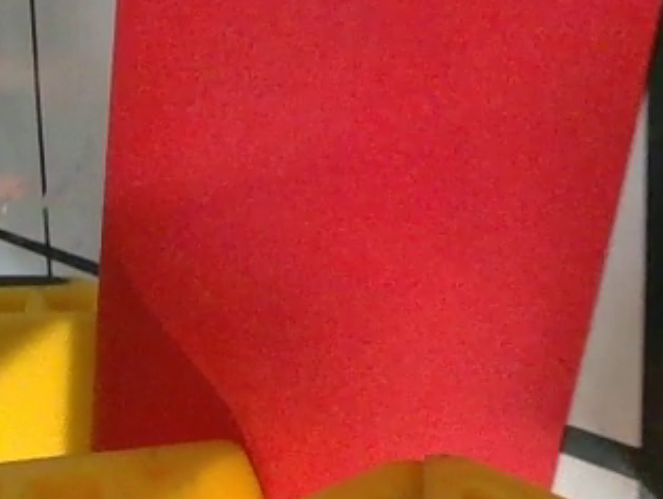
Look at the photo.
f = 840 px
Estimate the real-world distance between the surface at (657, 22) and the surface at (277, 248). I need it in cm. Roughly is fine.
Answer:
Approx. 6 centimeters.
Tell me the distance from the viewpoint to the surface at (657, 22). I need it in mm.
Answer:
Approx. 85 millimeters.
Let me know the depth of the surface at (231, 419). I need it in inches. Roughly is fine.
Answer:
Approx. 5 inches.
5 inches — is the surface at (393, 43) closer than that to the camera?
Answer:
Yes.
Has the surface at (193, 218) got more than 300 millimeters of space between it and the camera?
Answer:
No.
